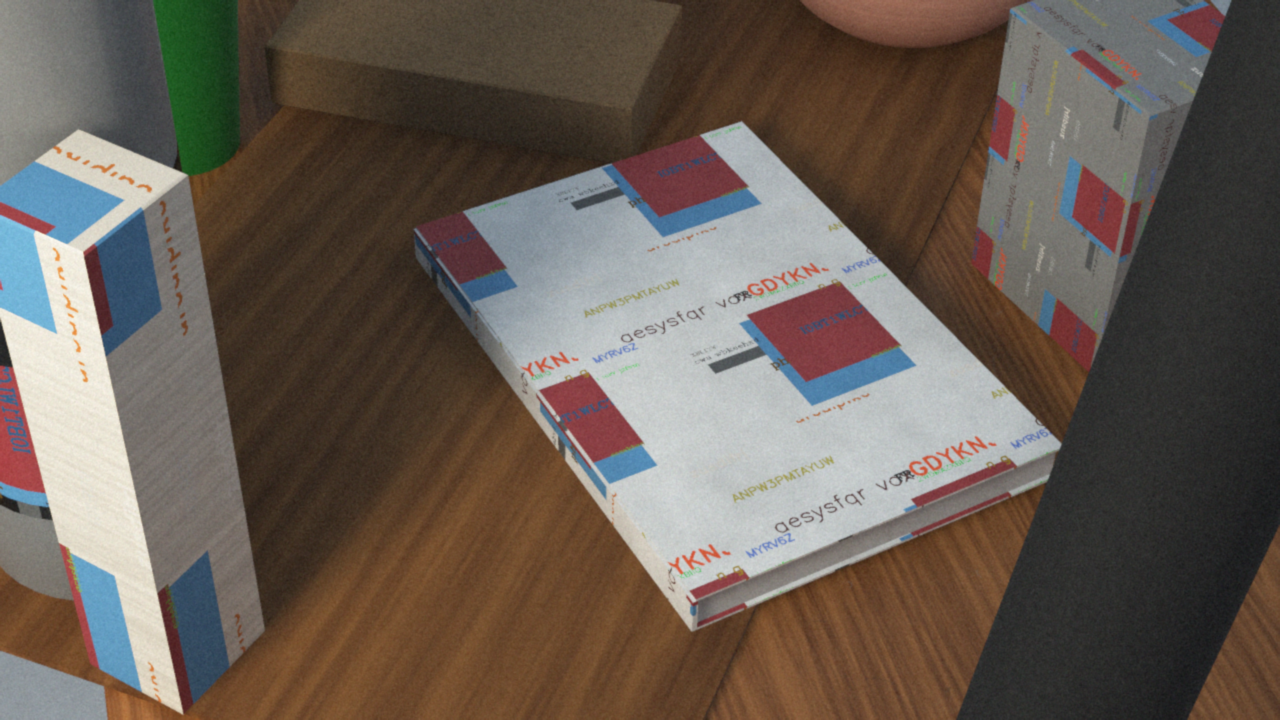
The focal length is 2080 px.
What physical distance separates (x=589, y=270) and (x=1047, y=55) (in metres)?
0.20

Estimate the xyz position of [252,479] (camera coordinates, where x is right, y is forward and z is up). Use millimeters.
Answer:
(-141, 758, -43)

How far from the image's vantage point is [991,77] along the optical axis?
0.95m

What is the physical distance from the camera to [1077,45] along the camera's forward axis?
0.76 meters

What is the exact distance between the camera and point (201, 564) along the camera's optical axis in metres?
0.65

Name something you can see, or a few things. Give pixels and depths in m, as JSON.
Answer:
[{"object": "box", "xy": [129, 413], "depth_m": 0.591}]

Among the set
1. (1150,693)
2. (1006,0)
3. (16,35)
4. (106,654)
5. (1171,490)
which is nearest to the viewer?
(1171,490)

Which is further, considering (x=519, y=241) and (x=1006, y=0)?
(x=1006, y=0)

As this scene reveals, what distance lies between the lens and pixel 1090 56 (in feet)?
2.46

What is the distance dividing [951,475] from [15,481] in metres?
0.32

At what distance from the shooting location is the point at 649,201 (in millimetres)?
856

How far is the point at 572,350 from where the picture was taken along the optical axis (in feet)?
2.58

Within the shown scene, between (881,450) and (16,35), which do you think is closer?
(16,35)

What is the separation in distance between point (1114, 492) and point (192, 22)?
54.8 cm

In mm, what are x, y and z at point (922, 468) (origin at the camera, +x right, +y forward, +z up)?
(101, 743, -39)

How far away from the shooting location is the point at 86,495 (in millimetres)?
624

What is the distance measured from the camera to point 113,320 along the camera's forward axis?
569mm

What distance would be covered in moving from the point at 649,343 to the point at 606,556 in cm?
9.7
